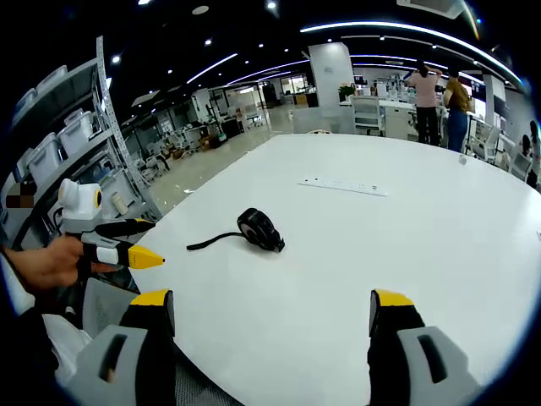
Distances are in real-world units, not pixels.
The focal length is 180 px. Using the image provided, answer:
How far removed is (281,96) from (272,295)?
6.363 metres

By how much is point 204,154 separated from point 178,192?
6.546 feet

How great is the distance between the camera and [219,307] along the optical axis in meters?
0.296

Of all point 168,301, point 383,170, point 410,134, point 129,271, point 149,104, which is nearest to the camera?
point 168,301

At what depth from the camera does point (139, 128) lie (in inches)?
171.86

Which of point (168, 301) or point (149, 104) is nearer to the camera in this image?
point (168, 301)

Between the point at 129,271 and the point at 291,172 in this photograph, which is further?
the point at 291,172

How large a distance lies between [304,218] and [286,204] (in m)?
0.086

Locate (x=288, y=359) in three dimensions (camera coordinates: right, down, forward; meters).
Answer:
(0.022, 0.225, 0.200)

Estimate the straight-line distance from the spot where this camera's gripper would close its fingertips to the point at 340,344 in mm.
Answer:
187

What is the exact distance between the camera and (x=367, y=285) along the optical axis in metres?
0.268

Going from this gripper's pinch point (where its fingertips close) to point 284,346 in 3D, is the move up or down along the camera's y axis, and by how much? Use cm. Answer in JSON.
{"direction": "down", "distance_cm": 15.0}

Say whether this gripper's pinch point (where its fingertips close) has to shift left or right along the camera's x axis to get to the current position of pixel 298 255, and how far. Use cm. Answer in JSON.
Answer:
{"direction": "right", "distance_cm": 4.7}

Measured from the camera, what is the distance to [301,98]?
198.91 inches

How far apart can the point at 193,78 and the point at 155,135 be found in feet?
7.718

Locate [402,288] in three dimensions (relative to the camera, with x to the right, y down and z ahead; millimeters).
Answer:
(230, 141, 236)

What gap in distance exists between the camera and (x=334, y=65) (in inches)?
141.52

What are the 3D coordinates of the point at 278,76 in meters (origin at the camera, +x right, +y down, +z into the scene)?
(0.156, -4.600, 4.964)

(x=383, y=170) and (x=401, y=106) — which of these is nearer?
(x=383, y=170)

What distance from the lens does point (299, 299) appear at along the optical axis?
283mm

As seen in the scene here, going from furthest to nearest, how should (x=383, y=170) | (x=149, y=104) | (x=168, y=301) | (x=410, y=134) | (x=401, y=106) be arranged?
(x=149, y=104)
(x=410, y=134)
(x=401, y=106)
(x=383, y=170)
(x=168, y=301)

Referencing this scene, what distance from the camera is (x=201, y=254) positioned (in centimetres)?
42.3

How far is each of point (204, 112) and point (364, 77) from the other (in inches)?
216.06

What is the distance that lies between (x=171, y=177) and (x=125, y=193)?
10.400 ft

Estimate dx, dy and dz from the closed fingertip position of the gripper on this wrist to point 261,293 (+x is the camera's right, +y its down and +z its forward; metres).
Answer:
(-0.027, 0.094, 0.183)

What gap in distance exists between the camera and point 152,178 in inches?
161.06

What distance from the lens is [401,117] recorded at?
2324 mm
